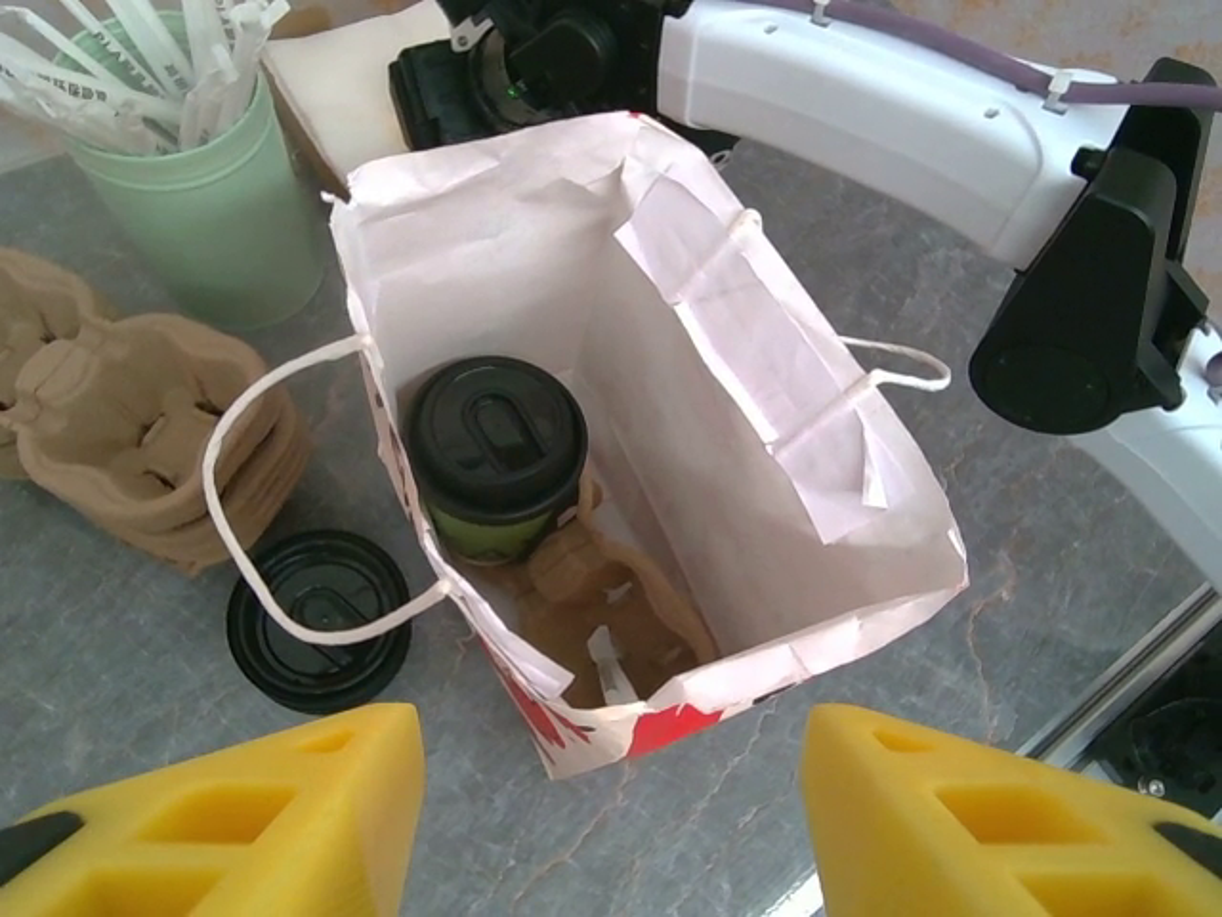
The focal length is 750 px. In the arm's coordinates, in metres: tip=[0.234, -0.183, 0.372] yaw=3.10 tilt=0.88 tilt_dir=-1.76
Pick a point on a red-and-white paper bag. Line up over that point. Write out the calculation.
Red-and-white paper bag: pixel (516, 211)
Spot straight below the gripper: (508, 781)
Error right in the picture ≈ -0.015 m
Error up in the picture ≈ 0.207 m
Picture right, in the arm's axes = (cos(yaw), sin(yaw)) = (cos(3.10), sin(3.10)) = (-0.999, 0.042)
Picture up, in the arm's axes = (-sin(yaw), cos(yaw)) = (-0.042, -0.999)
Move = error right × picture right + error up × picture up = -0.015 × (-0.999, 0.042) + 0.207 × (-0.042, -0.999) = (0.006, -0.207) m
Goal = tip + move = (0.234, -0.183) + (0.006, -0.207) = (0.240, -0.390) m
Length of the move = √(0.006² + (-0.207)²) = 0.207 m
Lined up before the move (within 0.02 m)? 0.207 ≥ 0.02, so no
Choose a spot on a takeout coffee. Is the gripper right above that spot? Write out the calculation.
Takeout coffee: pixel (497, 459)
Spot straight below the gripper: (508, 781)
Error right in the picture ≈ -0.017 m
Error up in the picture ≈ 0.134 m
Picture right, in the arm's axes = (cos(yaw), sin(yaw)) = (cos(3.10), sin(3.10)) = (-0.999, 0.042)
Picture up, in the arm's axes = (-sin(yaw), cos(yaw)) = (-0.042, -0.999)
Move = error right × picture right + error up × picture up = -0.017 × (-0.999, 0.042) + 0.134 × (-0.042, -0.999) = (0.011, -0.135) m
Goal = tip + move = (0.234, -0.183) + (0.011, -0.135) = (0.245, -0.318) m
Length of the move = √(0.011² + (-0.135)²) = 0.135 m
Lined up (within 0.02 m)? 0.135 ≥ 0.02, so no
